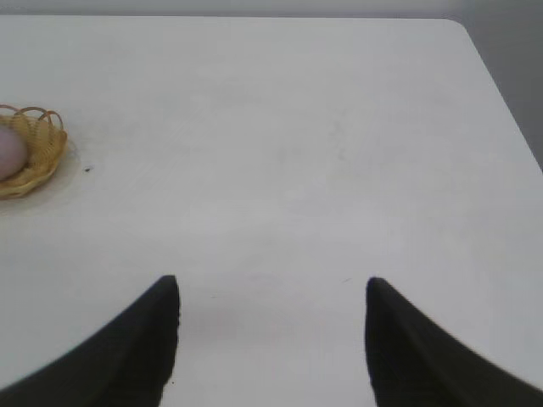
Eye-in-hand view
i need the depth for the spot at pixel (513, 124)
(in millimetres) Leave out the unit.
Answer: 519
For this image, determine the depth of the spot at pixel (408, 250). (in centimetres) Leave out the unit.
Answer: 40.4
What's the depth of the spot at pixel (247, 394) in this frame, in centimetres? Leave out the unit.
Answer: 32.4
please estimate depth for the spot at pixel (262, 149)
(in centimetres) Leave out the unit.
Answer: 49.0
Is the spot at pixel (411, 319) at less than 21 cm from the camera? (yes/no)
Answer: yes
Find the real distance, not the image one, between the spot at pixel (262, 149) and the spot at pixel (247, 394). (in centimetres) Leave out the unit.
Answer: 25.9
